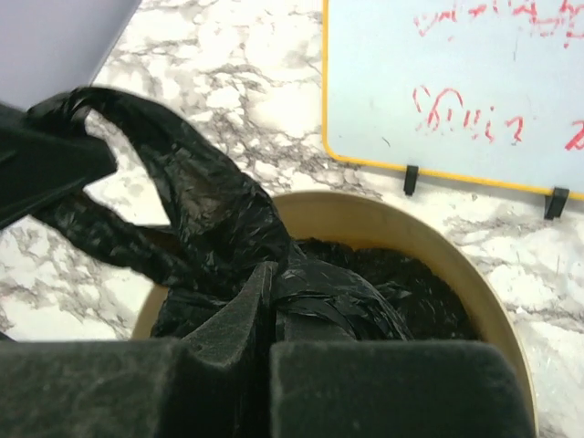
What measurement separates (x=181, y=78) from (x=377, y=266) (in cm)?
50.1

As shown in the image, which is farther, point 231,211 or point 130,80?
point 130,80

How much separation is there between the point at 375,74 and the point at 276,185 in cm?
19.0

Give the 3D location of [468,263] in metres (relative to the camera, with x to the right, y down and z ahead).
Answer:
(0.096, 0.024, 0.213)

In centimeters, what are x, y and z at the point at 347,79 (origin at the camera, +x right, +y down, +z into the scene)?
(6.2, -15.7, 44.7)

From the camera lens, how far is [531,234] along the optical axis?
1.418 feet

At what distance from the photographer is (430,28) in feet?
1.259

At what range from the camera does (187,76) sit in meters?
0.636

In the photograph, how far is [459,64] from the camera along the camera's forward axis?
388mm

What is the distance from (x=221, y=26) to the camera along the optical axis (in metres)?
0.648

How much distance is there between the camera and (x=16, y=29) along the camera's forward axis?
61.1cm

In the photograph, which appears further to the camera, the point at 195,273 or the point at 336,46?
the point at 336,46

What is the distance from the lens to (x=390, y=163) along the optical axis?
0.470 meters

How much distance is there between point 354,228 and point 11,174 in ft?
0.665

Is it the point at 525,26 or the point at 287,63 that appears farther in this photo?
the point at 287,63

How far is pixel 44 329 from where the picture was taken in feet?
1.854

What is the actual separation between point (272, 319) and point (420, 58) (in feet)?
1.264
